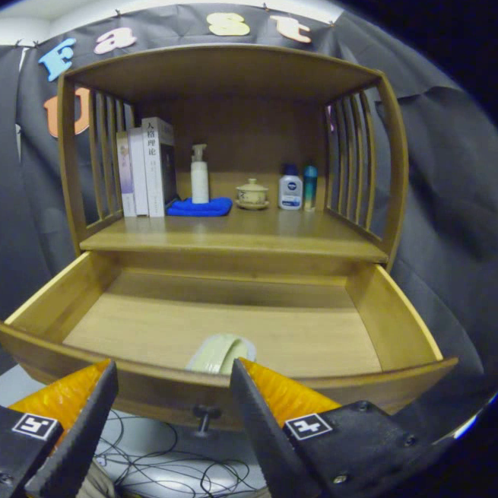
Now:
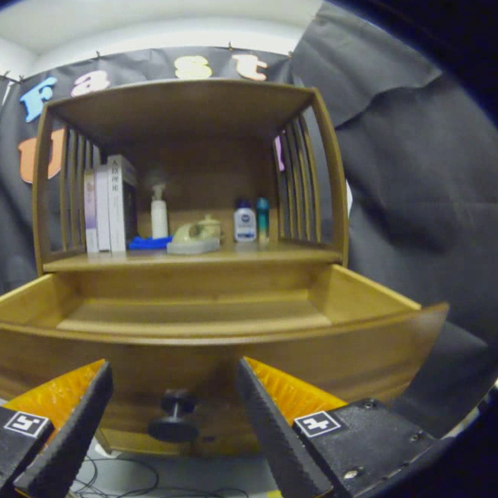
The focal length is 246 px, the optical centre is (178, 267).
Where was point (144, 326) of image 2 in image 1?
[181, 306]
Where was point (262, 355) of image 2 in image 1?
hidden
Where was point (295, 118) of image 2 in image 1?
[355, 93]
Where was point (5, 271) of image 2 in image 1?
[41, 224]
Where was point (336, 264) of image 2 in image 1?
[380, 265]
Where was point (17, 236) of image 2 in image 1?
[50, 192]
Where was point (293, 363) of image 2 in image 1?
hidden
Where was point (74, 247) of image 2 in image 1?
[111, 213]
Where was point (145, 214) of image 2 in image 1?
[185, 174]
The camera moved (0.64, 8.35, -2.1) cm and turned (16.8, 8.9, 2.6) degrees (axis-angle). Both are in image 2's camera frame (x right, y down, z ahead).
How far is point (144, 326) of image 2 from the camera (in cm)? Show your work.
Match in image 1: (181, 306)
Lens distortion: too large to triangulate
Estimated depth ≈ 40.3 cm
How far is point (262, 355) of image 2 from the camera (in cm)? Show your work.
Match in image 1: hidden, so can't triangulate
Estimated depth ≈ 14.3 cm
